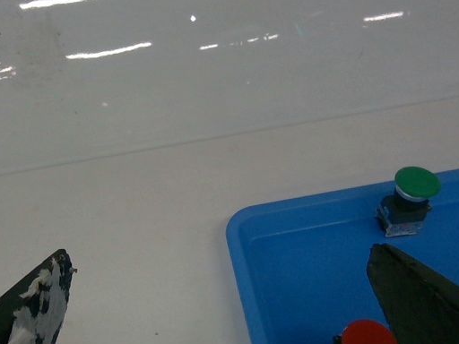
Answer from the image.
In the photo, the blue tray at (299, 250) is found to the right of the gripper.
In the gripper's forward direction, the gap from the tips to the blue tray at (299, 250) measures 21 cm.
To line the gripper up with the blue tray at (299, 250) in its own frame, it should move 11 cm to the right and 19 cm down.
